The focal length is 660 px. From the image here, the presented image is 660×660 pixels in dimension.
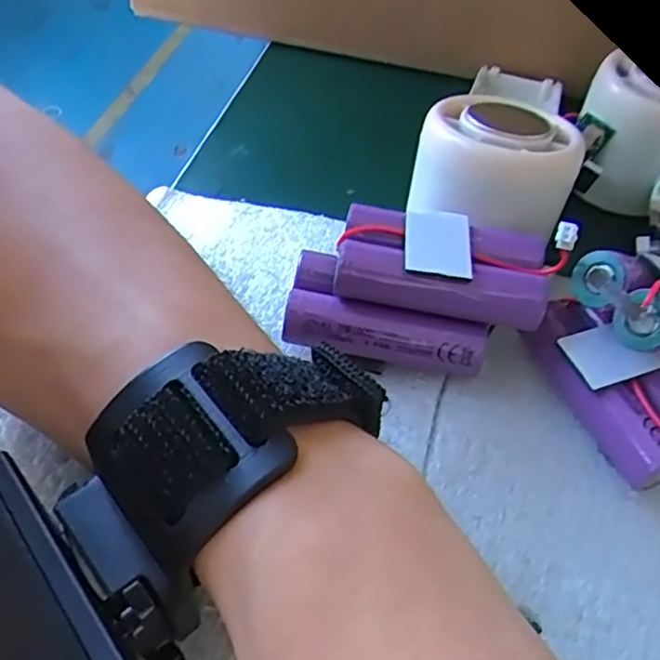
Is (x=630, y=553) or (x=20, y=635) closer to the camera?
(x=20, y=635)

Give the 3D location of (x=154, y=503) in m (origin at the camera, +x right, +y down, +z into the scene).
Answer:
(-0.033, 0.033, 0.124)

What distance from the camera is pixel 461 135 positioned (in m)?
0.220

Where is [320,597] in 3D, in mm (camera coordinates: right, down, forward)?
(-2, 44, 107)

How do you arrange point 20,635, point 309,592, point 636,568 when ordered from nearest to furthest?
1. point 309,592
2. point 20,635
3. point 636,568

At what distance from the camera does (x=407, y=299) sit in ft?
0.687

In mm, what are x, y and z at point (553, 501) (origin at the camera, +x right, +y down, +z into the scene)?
(67, 52, 198)

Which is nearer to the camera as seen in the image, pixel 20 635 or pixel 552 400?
pixel 20 635

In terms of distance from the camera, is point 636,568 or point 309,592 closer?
point 309,592

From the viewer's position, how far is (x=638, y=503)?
198 millimetres

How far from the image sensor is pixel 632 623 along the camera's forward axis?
0.577 ft

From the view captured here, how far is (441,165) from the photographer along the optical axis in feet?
0.735

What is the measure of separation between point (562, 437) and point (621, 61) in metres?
0.166

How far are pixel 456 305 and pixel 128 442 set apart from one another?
0.388 feet

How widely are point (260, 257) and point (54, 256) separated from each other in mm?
91

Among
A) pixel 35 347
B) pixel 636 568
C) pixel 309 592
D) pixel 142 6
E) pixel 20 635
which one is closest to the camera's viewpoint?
pixel 309 592

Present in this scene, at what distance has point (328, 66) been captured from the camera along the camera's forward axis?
0.399m

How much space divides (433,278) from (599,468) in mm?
80

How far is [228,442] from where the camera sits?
12.4cm

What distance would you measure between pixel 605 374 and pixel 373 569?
11.9 centimetres

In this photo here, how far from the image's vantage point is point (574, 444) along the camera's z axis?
0.688ft

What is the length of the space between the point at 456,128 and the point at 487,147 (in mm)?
15

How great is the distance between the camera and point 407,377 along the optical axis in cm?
21.6
